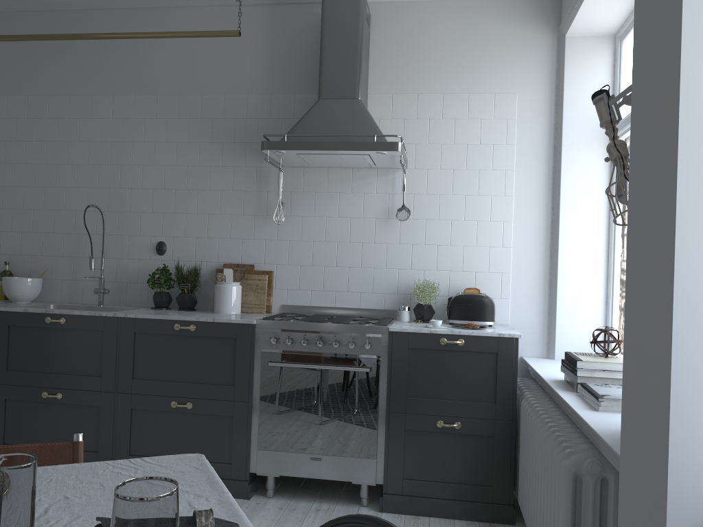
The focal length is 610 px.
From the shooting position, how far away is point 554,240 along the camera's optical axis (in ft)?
12.7

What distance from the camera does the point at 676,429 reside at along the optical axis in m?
1.32

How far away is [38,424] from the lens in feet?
12.2

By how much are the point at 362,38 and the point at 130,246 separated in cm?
214

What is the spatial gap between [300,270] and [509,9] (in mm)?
2191

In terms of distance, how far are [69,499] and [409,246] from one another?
118 inches

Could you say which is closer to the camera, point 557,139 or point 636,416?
point 636,416

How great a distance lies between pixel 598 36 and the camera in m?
3.79

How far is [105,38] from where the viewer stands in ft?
13.0

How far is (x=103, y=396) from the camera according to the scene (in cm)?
366

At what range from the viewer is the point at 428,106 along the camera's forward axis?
158 inches

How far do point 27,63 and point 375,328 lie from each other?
3274mm

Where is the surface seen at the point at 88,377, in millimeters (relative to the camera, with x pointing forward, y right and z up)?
(3676, -1586, -686)

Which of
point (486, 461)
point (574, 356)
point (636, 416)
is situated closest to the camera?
point (636, 416)

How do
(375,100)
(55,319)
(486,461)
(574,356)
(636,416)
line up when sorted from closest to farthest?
(636,416) → (574,356) → (486,461) → (55,319) → (375,100)

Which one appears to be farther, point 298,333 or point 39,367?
point 39,367

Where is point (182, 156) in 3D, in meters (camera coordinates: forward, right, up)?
(4.27, -1.19, 0.75)

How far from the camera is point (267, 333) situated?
3.53 metres

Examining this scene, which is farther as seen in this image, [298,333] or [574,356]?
[298,333]

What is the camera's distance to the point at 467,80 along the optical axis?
3.99m

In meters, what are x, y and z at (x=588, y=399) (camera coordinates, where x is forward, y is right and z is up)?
(2.51, 0.98, -0.56)

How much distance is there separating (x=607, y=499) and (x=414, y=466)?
52.1 inches

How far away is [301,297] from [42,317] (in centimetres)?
161
